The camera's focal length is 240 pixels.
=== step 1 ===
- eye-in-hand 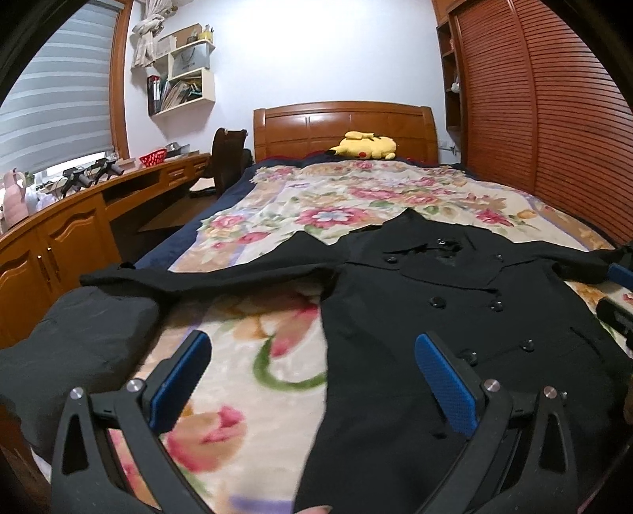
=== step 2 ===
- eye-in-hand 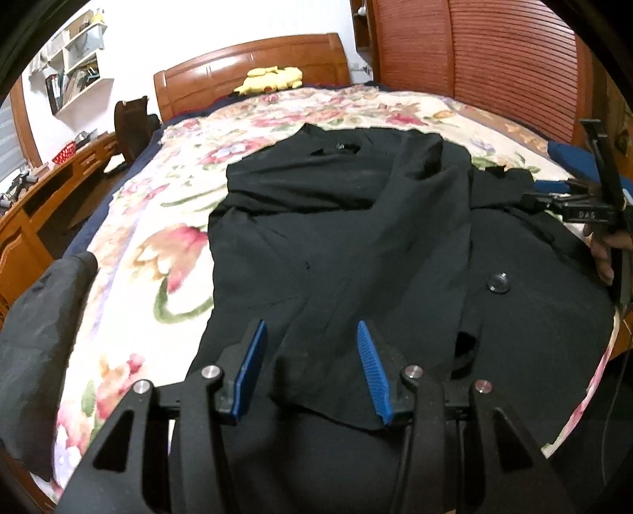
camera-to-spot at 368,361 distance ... 3.6 inches
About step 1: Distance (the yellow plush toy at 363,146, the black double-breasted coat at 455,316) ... 59.5 inches
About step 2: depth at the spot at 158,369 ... 6.6 inches
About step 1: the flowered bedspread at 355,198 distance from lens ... 34.2 inches
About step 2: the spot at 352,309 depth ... 6.1 inches
